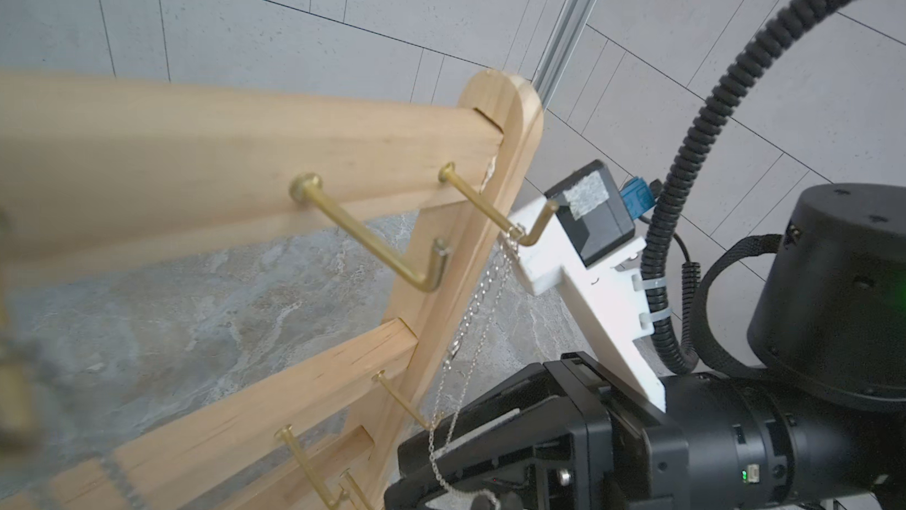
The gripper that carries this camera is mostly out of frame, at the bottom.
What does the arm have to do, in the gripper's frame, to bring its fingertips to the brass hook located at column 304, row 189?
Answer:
left 1.5in, up 2.9in, forward 0.5in
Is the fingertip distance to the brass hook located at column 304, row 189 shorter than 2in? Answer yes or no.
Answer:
no
